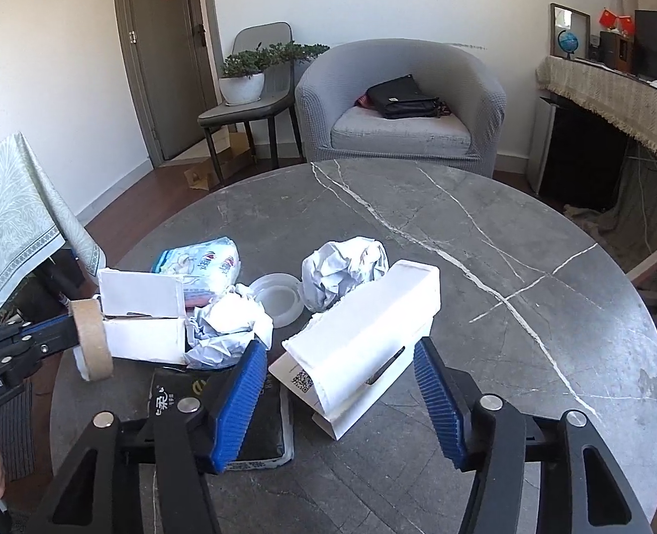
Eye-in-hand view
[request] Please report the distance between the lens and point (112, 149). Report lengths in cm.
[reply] about 166.1cm
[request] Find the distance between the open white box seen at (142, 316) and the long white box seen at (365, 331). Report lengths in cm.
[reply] about 13.5cm
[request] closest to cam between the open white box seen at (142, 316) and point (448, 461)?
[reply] point (448, 461)
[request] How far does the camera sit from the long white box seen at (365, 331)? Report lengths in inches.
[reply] about 4.5in
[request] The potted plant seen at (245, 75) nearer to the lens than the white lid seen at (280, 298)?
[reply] no
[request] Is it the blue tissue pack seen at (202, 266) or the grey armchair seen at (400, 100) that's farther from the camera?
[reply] the grey armchair
